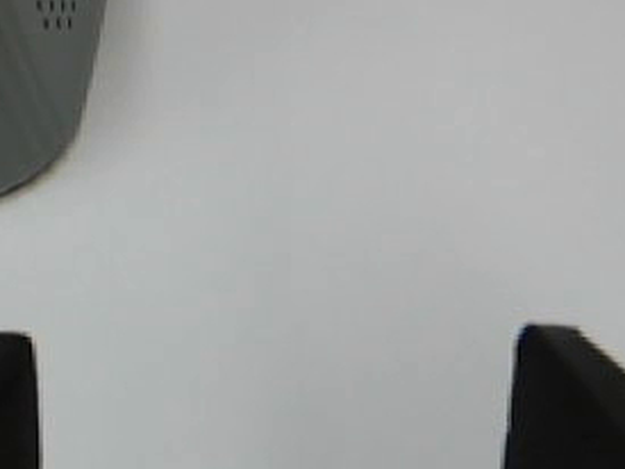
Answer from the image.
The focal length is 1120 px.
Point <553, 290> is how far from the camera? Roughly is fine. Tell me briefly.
Roughly 16 in.
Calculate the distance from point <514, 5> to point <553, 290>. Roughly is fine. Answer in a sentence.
It's about 6 in.
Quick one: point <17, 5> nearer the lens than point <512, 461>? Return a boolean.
False
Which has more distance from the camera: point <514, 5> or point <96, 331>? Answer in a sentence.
That's point <514, 5>.
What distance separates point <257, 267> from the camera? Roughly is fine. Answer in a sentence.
Its depth is about 17 in.
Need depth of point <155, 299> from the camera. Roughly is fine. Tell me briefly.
Estimated at 17 in.
